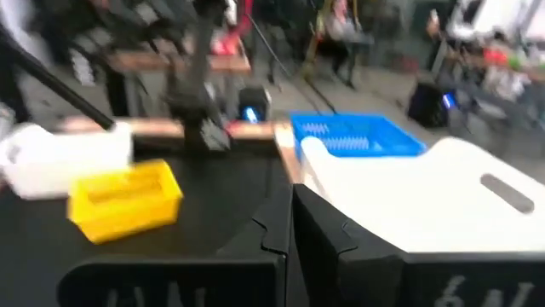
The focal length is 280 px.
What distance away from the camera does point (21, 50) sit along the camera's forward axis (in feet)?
1.842

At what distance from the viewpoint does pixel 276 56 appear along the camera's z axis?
172.43 inches

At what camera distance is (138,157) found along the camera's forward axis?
0.651m

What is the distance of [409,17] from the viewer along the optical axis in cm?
450.8

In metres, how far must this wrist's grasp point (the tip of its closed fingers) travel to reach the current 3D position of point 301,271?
0.346

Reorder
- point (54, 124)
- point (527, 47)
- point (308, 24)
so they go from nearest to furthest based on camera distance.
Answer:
1. point (54, 124)
2. point (527, 47)
3. point (308, 24)

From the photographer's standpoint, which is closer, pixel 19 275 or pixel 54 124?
pixel 19 275

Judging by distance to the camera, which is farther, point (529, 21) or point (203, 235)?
point (529, 21)

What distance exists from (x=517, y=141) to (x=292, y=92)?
262.1cm

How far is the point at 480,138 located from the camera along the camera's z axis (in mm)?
3029

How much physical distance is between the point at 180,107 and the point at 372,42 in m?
4.771

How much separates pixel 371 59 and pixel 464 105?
1.822m

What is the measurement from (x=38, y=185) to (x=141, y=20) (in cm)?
37.7

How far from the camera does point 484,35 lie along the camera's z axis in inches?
131.88

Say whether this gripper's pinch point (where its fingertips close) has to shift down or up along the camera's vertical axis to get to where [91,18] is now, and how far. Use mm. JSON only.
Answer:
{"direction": "up", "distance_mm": 174}

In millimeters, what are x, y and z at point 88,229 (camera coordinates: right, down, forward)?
(-273, 115, 412)

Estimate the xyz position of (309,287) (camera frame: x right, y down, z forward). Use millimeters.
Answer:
(11, 40, 83)

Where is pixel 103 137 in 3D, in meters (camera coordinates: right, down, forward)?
(-0.357, -0.032, 0.585)

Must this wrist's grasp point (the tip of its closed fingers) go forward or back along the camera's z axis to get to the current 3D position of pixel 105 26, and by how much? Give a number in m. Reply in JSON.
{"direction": "forward", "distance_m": 0.213}

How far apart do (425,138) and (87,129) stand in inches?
122.28

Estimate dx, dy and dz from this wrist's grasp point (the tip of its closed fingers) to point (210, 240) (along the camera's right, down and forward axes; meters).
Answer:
(-0.110, 0.125, 0.344)

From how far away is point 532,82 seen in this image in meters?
2.987

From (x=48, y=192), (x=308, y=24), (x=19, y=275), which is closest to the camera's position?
(x=19, y=275)

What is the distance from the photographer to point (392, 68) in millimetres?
4843

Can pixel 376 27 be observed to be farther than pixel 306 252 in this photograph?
Yes

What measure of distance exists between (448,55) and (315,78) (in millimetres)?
1834

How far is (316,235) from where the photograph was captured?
0.073 meters
